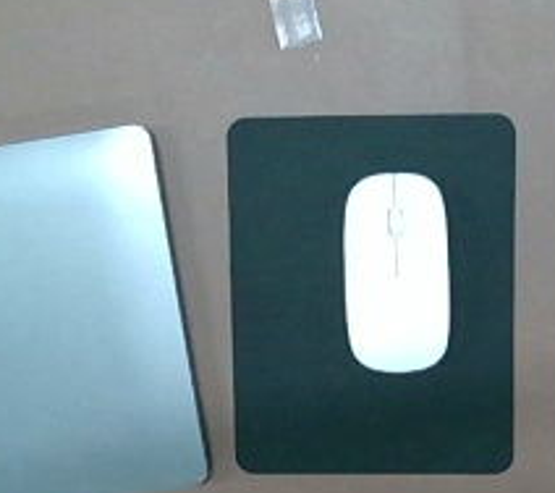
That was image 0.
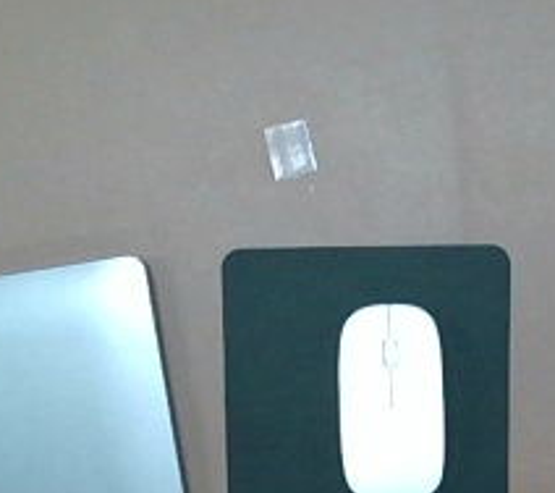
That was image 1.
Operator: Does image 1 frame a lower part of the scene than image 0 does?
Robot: no
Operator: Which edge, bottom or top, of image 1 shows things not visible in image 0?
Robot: top
